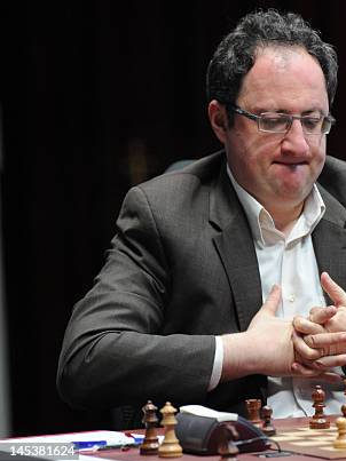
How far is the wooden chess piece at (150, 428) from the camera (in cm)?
477.7
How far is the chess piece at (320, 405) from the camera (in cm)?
548.4
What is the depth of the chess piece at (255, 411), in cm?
547.7
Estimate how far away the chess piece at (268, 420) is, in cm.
528.1
